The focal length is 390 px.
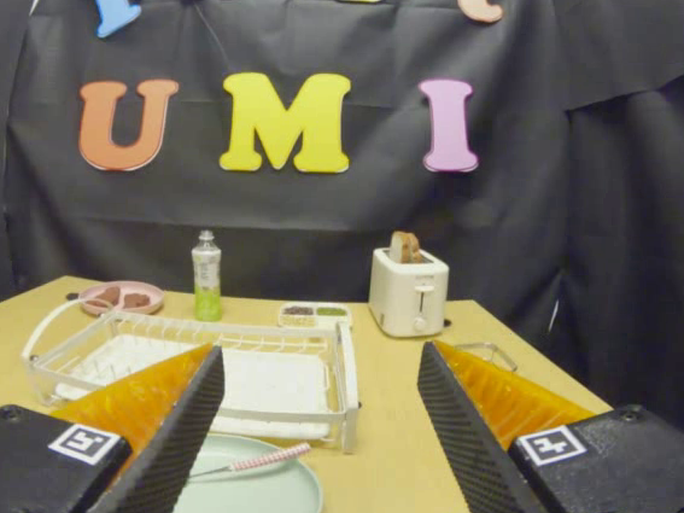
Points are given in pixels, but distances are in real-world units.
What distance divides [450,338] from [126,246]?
892 millimetres

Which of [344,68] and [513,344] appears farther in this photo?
[344,68]

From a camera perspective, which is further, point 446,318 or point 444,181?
point 444,181

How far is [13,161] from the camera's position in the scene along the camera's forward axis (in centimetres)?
85.2

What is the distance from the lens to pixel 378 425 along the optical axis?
468 millimetres

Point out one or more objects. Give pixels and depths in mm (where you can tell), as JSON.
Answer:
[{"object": "wooden table", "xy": [415, 465], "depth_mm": 376}, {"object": "pale green plate", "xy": [252, 508]}, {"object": "wire basket", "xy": [485, 351]}, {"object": "small divided tray", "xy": [314, 314], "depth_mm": 874}, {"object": "white toaster", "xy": [408, 292], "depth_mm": 752}, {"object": "white wire dish rack", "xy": [274, 384]}]

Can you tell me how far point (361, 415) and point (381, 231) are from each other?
26.71 inches

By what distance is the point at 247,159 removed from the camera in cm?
100.1

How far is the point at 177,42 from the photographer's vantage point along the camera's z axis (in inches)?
35.21

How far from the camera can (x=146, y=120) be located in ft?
3.062

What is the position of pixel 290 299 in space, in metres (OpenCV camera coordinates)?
(-0.145, 0.144, 1.093)

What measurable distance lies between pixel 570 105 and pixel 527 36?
0.301 m

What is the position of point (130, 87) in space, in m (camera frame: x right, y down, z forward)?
(-0.620, -0.540, 0.905)

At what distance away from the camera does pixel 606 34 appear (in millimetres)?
725

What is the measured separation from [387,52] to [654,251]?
964 millimetres

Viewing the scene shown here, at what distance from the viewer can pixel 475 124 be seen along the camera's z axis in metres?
1.032

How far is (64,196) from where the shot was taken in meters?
0.928
